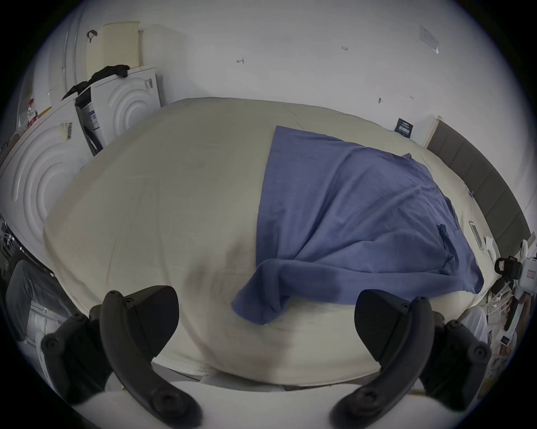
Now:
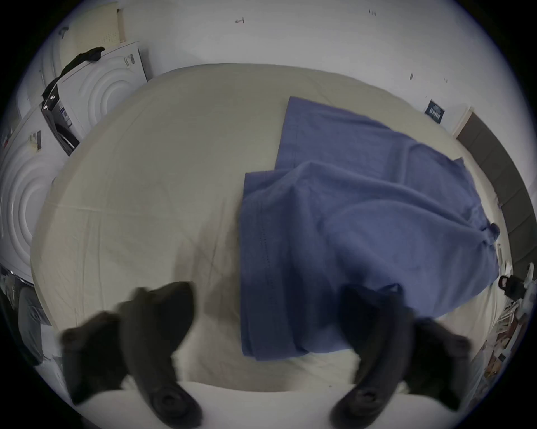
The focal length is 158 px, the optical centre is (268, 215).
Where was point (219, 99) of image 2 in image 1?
[233, 126]
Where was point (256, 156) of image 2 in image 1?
[259, 155]
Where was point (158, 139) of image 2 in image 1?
[198, 145]
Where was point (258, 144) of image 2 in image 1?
[260, 150]
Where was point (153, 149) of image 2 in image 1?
[196, 149]
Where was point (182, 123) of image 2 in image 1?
[212, 138]
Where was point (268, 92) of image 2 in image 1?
[264, 124]
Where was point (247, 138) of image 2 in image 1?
[253, 147]
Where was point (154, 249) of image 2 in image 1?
[207, 188]
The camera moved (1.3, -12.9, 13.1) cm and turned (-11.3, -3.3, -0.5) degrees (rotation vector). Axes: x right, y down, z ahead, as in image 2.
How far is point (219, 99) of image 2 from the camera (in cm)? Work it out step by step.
In image 1: (233, 126)
Lens distortion: too large to triangulate
Estimated depth ≈ 25.0 cm
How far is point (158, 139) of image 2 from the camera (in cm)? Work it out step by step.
In image 1: (198, 145)
Lens distortion: too large to triangulate
Estimated depth ≈ 19.1 cm
